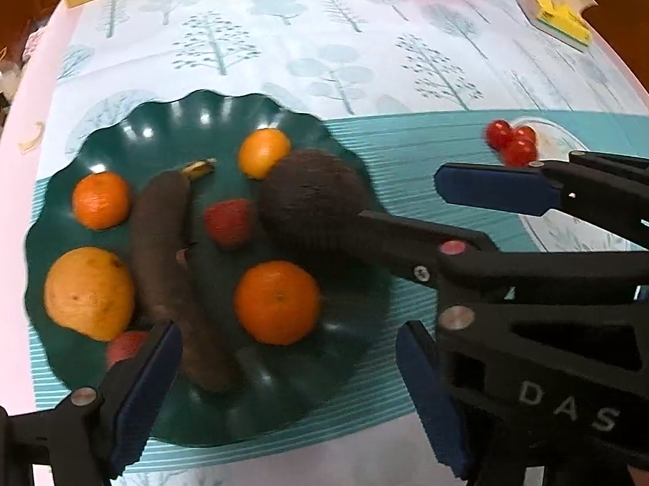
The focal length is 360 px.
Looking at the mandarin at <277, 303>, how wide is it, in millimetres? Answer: Around 47 mm
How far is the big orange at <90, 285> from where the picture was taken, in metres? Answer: Around 0.164 m
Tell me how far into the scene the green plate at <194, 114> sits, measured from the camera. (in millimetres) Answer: Around 257 mm
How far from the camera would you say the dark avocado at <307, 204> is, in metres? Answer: Around 0.188 m
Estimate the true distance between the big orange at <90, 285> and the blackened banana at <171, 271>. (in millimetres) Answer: Around 45 mm
